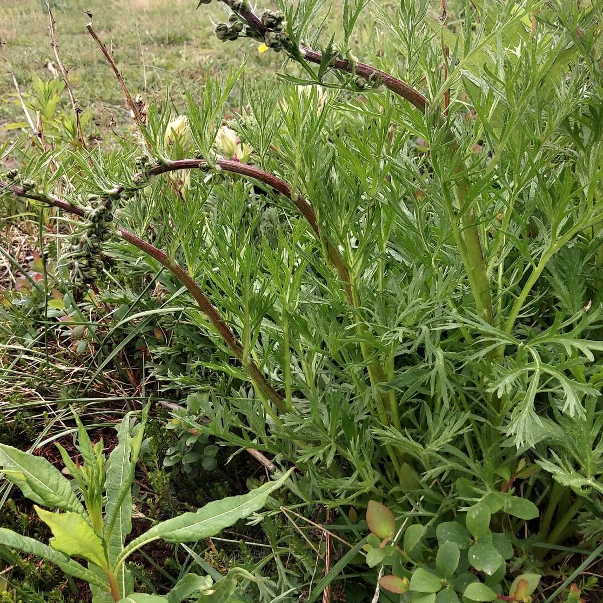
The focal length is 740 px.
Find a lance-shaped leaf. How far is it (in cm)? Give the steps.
Position in the image: (205, 517)
Edge pixels: (117, 562), (292, 471)
Apparent span = sqrt((292 - 117)^2 + (562 - 471)^2) = 197 px
Actual span: about 10.4 cm
Depth = focal length * actual span / apparent span = 740 * 10.4 / 197 = 39.1 cm
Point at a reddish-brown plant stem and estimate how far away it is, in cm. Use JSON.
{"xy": [179, 275], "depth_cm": 42.9}
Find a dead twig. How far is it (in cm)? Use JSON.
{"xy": [58, 56], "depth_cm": 74.8}
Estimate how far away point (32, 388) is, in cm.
67.2
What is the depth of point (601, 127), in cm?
39.7
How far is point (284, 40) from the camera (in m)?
0.33
